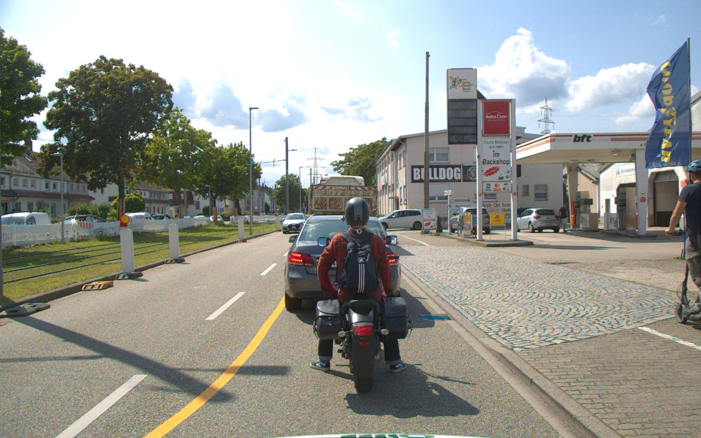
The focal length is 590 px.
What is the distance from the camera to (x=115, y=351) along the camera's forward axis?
22.0 ft

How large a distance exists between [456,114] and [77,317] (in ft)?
65.8

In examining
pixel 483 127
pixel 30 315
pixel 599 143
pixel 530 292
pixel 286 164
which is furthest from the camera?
pixel 286 164

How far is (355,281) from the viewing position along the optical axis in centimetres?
515

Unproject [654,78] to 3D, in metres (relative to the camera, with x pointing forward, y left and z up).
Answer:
(17.48, -8.83, 3.88)

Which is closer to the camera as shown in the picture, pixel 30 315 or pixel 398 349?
pixel 398 349

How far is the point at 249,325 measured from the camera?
817cm

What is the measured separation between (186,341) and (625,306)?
247 inches

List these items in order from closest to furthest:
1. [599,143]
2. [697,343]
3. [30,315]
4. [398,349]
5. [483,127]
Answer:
[398,349] → [697,343] → [30,315] → [483,127] → [599,143]

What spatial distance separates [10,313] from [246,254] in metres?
12.4

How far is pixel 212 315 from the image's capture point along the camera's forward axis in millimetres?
8891

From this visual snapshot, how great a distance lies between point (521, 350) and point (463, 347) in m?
0.73

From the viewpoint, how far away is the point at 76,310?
996cm

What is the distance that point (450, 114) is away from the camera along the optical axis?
26260mm

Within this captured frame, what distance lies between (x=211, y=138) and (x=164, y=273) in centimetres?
4941

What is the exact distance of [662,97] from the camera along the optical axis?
17.8 metres

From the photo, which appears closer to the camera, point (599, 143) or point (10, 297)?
point (10, 297)

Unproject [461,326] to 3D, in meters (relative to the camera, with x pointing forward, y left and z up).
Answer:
(8.19, -1.46, -1.48)

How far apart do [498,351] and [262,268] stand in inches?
402

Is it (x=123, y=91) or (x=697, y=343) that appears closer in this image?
(x=697, y=343)

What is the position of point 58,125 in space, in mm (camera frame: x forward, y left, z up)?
(39367, 19870, 5726)

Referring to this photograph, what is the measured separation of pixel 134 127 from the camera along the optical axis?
131 ft

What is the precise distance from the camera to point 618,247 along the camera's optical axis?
884 inches
